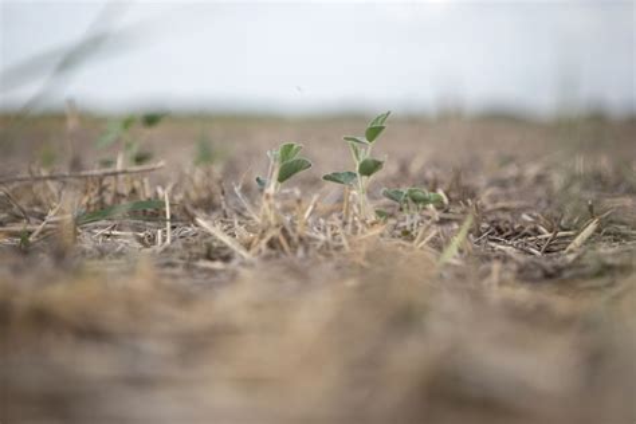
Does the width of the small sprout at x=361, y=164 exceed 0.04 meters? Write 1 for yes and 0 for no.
1

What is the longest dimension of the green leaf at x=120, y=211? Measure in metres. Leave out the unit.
0.087

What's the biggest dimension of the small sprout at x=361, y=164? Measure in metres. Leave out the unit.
0.104

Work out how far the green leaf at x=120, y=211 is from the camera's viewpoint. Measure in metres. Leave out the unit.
0.950

